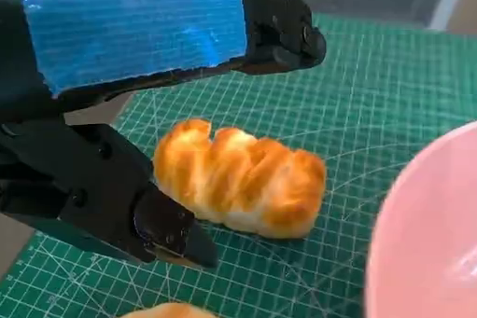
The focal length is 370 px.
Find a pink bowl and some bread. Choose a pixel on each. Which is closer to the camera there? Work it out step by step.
Pink bowl: pixel (458, 272), depth ~ 18.9 cm
Bread: pixel (243, 182), depth ~ 21.8 cm
Depths: 18.9 < 21.8
Closer to the camera: pink bowl
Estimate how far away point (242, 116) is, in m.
0.30
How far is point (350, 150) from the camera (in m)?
0.28
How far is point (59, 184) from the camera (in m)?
0.07
